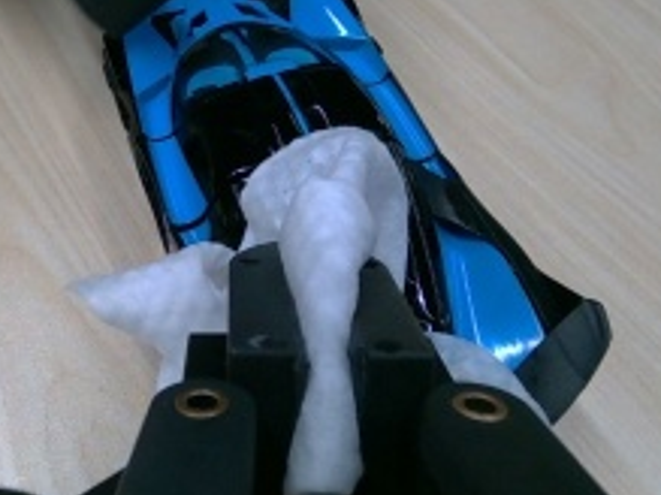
Between point 312,372 and point 34,387, the one closer to the camera is point 312,372.
Comparing point 599,76 and point 644,354, the smaller distance from the camera belongs to point 644,354.
The 3D distance between point 312,372 and point 599,76 comes to 17.3 cm.
Of point 430,457 and point 623,64, the one in front from the camera's view is point 430,457.
The distance from the camera to point 312,300 is 8.4 cm.
